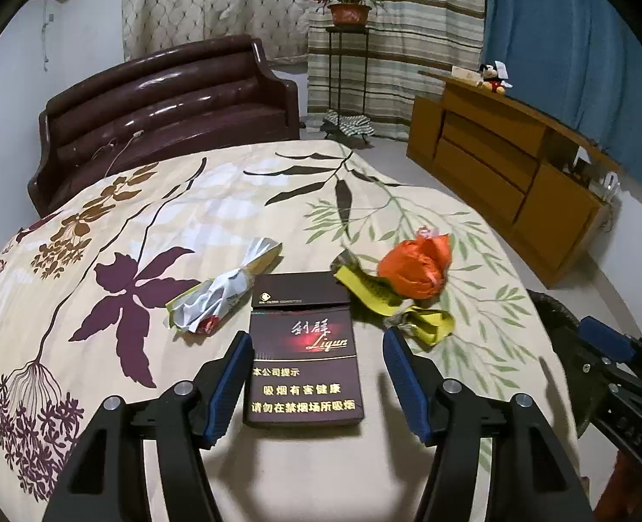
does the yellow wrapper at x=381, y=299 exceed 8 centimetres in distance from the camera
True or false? true
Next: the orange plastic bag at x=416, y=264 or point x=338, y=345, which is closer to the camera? point x=338, y=345
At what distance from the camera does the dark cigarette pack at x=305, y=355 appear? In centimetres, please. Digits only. 12.1
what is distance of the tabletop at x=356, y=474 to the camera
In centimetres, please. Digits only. 9.5
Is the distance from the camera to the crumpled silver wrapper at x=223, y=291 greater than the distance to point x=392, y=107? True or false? false
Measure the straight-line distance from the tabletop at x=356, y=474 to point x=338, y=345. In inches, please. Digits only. 2.7
